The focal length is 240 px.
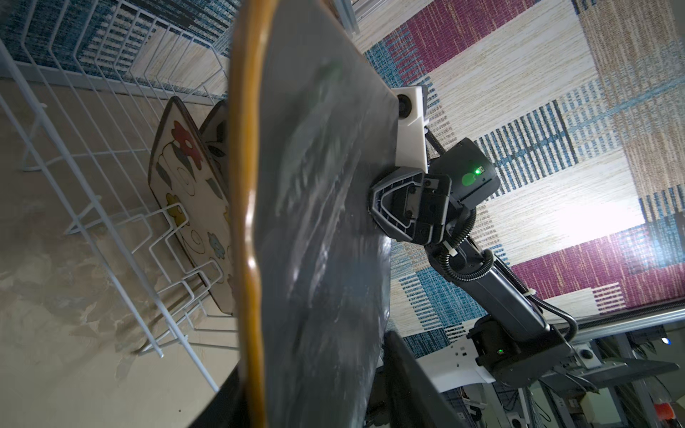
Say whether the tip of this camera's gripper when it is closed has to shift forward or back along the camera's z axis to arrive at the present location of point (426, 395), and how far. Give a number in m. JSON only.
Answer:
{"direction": "back", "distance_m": 0.030}

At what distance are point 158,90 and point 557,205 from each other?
979 millimetres

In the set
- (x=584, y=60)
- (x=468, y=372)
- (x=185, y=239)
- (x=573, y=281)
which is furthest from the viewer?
(x=573, y=281)

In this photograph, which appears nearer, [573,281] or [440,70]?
[440,70]

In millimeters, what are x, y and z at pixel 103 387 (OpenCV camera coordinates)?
(-234, 173, 245)

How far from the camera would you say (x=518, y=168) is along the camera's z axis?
25.00 inches

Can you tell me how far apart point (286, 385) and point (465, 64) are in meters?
0.747

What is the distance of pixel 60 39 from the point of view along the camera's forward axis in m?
0.309

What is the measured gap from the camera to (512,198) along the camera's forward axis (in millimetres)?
658

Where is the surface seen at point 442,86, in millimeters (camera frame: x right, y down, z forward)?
(290, -297, 626)

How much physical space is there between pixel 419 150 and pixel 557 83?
600mm

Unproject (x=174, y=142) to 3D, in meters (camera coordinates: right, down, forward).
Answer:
(-0.152, -0.060, 0.232)

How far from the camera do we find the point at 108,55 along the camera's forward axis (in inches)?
14.49

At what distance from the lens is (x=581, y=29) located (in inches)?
21.03

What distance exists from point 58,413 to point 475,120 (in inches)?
33.28

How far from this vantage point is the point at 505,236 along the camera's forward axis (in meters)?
0.689

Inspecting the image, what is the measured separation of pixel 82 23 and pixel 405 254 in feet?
2.677

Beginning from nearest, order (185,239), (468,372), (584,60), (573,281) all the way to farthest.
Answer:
(185,239)
(468,372)
(584,60)
(573,281)

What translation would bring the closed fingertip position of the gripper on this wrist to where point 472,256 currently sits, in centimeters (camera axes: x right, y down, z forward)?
(19.2, 1.1, 22.9)

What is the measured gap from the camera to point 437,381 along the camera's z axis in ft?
1.527

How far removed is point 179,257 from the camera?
37.3 cm

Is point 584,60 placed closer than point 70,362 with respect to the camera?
No

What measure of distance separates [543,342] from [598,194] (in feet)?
1.570

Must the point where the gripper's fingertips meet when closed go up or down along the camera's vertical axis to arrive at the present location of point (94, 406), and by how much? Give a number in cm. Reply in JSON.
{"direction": "down", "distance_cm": 13.3}

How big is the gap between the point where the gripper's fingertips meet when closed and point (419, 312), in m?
0.839

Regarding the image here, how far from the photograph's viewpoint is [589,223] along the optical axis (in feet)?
2.072

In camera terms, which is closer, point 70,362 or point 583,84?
point 70,362
